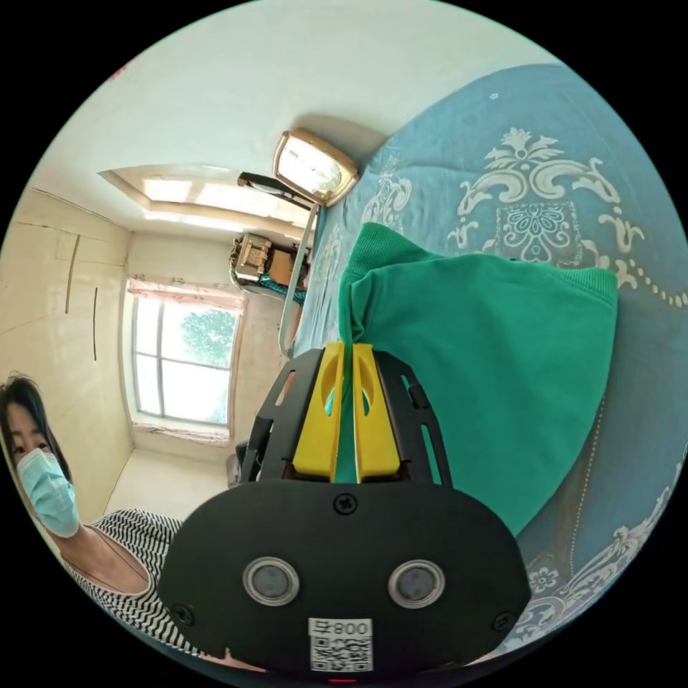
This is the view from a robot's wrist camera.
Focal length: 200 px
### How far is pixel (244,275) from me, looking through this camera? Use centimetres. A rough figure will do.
235 centimetres

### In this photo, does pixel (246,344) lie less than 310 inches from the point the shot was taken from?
yep

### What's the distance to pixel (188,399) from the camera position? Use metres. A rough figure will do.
3.42 metres

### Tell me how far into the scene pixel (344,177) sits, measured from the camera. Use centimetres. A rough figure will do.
74 centimetres

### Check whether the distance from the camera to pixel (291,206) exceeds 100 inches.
nope

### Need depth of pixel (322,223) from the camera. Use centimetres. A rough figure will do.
108 centimetres

